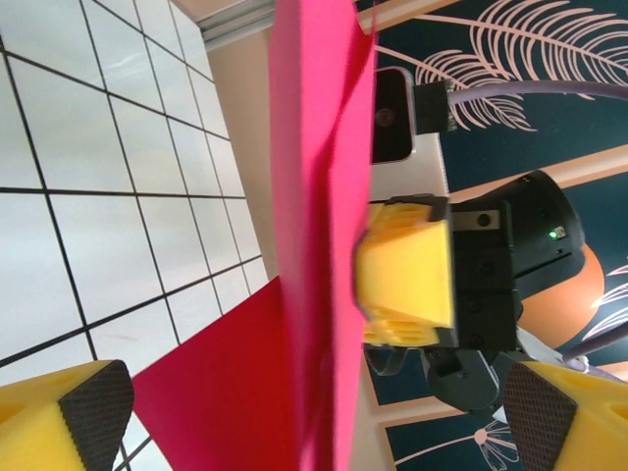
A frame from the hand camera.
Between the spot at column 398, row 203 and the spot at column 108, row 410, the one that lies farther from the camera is the spot at column 398, row 203.
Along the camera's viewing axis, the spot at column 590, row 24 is twenty-four inches out.
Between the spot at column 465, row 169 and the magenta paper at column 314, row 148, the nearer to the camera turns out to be the magenta paper at column 314, row 148.
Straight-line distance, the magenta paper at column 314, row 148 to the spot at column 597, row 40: thirty inches.
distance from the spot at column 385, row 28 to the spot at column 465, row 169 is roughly eleven inches
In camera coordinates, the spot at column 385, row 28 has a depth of twenty-six inches.
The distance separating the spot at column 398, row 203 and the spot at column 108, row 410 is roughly five inches.
